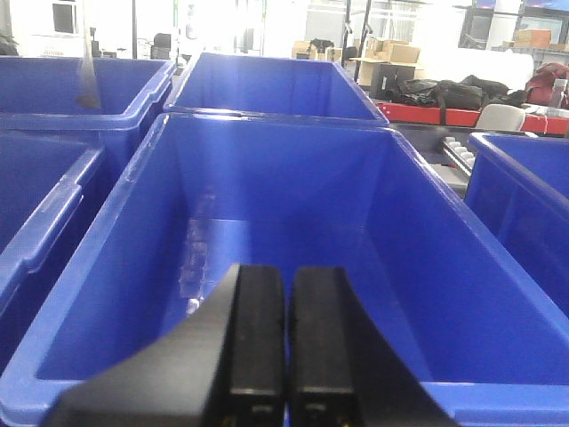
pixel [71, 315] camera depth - 279 mm
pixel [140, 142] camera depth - 569 mm
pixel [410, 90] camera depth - 2730 mm
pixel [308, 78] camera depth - 1079 mm
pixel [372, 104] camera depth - 767 mm
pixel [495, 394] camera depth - 250 mm
